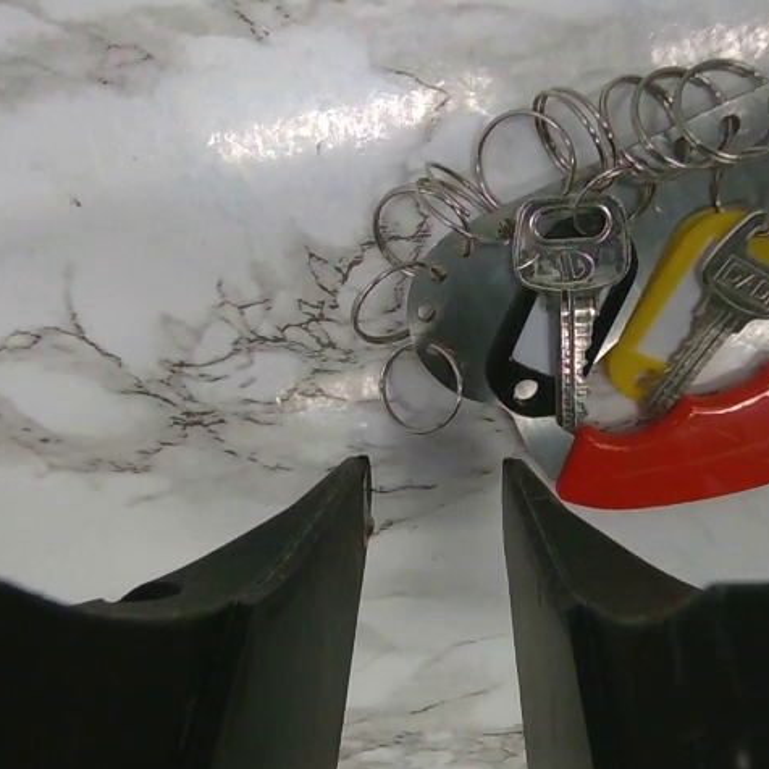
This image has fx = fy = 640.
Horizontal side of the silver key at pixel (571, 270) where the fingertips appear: left
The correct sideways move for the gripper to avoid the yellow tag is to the left.
